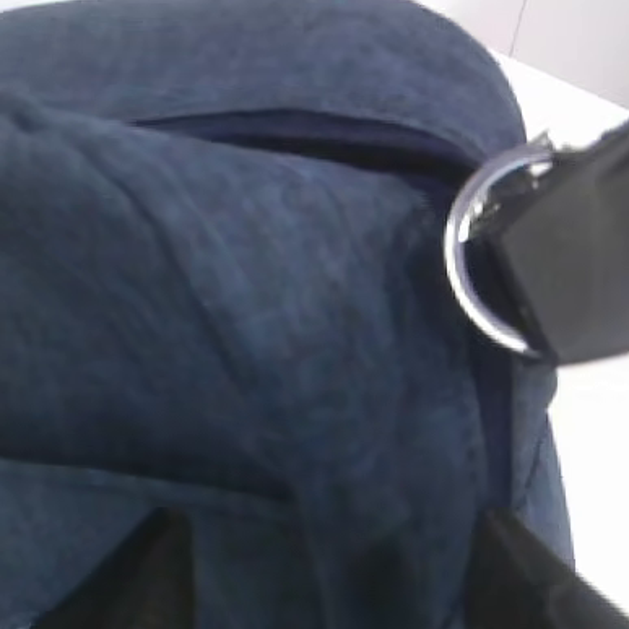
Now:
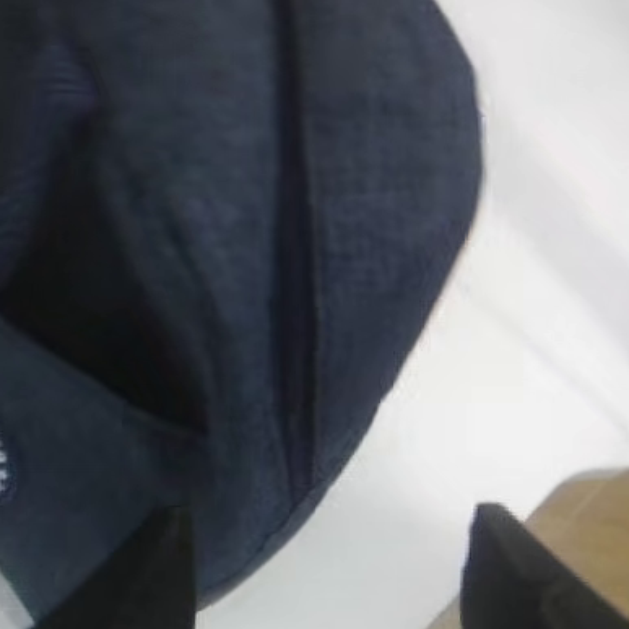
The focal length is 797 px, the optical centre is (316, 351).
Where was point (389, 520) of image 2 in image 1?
out of view
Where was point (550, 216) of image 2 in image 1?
out of view
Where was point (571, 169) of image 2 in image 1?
out of view
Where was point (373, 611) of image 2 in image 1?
out of view
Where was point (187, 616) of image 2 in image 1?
on the gripper
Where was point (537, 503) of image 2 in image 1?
out of view
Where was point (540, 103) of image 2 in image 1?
out of view
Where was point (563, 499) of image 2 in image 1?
out of view
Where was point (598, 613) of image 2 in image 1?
on the gripper
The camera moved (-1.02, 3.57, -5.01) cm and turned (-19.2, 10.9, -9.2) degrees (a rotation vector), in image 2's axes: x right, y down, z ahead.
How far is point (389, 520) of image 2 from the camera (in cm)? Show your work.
In image 1: out of view, so can't triangulate
Estimated depth ≈ 33.4 cm
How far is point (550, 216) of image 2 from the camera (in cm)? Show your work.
In image 1: out of view, so can't triangulate
Estimated depth ≈ 44.7 cm
